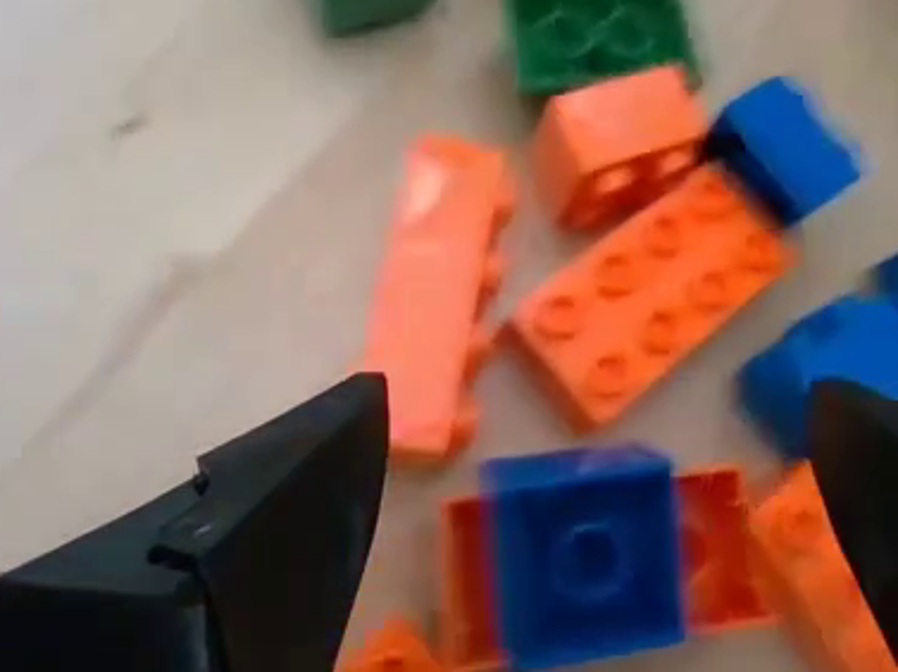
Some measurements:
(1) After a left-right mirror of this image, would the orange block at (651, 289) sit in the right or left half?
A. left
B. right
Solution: A. left
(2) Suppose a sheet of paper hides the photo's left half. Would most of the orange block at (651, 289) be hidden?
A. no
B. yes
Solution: A. no
